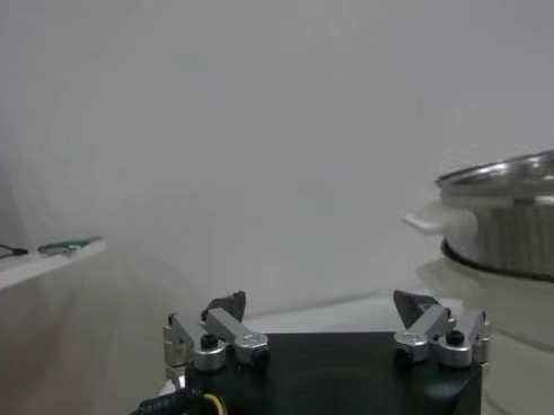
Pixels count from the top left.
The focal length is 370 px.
The distance between the lens and the spot at x=401, y=253 is six hundred seventy-two millimetres.
Seen from the camera, the spot at x=354, y=324 lies at a depth of five hundred eighty-eight millimetres.
The z-distance from the camera to the spot at x=116, y=174 is seven hundred thirty-two millimetres.
The distance between the lens and the spot at x=546, y=256 is two hundred forty-three millimetres.
Judging by eye, the spot at x=305, y=240 is six hundred ninety-four millimetres from the camera.
Measured in 3D, the distance from the spot at x=546, y=256 to the spot at x=218, y=153 is five hundred fifty-nine millimetres.
Looking through the camera, the spot at x=218, y=153 is about six hundred ninety-eight millimetres away.
In camera coordinates, the spot at x=527, y=32 has a depth of five hundred ninety-six millimetres.
